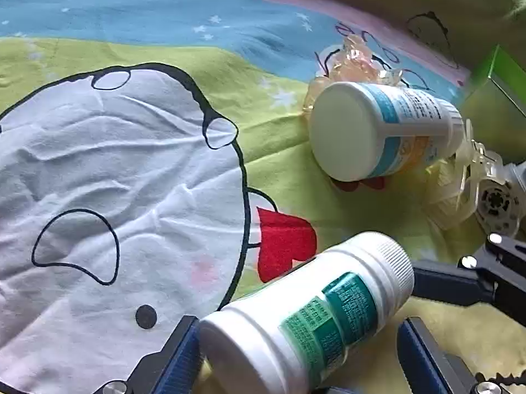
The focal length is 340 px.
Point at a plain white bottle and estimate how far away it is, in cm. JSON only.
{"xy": [273, 343], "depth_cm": 9.3}
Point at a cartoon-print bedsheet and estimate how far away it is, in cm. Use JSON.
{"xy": [90, 163], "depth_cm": 11.7}
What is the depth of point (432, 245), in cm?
19.2
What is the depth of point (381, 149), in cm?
15.2
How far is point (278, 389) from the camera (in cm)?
9.0
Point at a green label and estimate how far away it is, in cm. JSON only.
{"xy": [322, 330], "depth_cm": 10.3}
